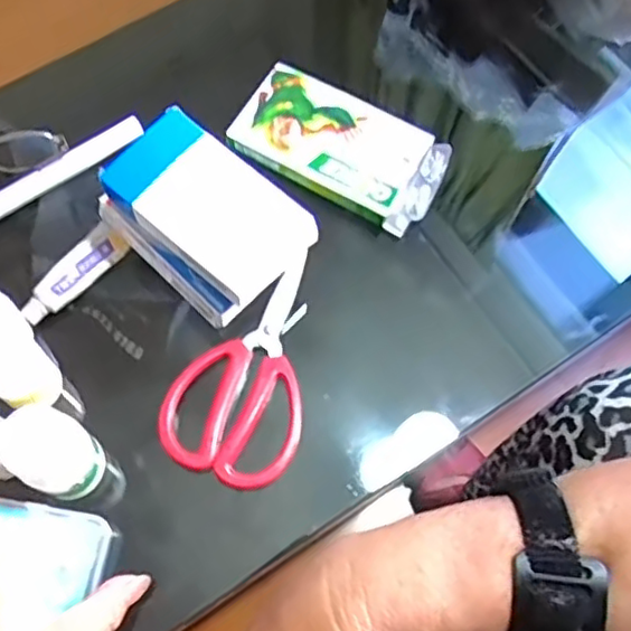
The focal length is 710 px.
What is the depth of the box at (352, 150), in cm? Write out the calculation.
Edges: (250, 98), (434, 196)
True size ≈ 14.8 cm
Size in pixels = √((434 − 250)² + (196 − 98)²) = 208 px
Depth = focal length × true size ÷ size in pixels = 710 × 14.8 ÷ 208 = 50.5 cm
